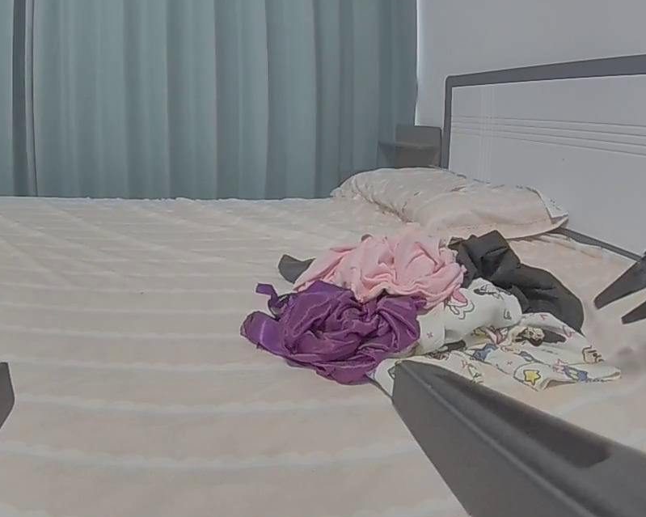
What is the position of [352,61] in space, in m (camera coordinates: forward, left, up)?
(1.783, -0.163, 0.863)

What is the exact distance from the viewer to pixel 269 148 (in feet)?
5.670

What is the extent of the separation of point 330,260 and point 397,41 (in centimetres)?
148.9

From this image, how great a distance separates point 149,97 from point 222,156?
0.394 metres

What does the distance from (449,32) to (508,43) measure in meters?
0.384

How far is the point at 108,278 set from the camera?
723 mm

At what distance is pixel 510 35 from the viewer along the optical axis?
1236 millimetres

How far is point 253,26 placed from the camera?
60.43 inches

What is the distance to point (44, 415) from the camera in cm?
37.1

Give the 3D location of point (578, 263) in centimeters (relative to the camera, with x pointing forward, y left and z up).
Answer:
(95.1, -58.9, -3.2)

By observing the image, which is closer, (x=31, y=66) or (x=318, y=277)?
(x=318, y=277)

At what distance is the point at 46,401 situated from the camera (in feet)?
1.285

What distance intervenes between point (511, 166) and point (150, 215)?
3.709ft

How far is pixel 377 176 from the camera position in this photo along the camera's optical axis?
4.882 ft

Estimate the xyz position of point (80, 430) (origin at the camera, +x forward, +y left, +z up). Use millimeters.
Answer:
(368, 227, -184)

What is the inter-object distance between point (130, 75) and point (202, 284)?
1.184 meters

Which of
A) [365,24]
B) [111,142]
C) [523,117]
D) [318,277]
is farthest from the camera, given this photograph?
[365,24]

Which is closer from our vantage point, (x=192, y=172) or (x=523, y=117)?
(x=523, y=117)

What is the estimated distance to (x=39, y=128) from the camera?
1416mm

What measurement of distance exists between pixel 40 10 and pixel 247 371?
171.2 centimetres

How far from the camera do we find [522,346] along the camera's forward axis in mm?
615

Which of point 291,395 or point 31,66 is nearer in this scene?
point 291,395

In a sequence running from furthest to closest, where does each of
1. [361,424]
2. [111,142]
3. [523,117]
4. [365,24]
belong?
1. [365,24]
2. [111,142]
3. [523,117]
4. [361,424]
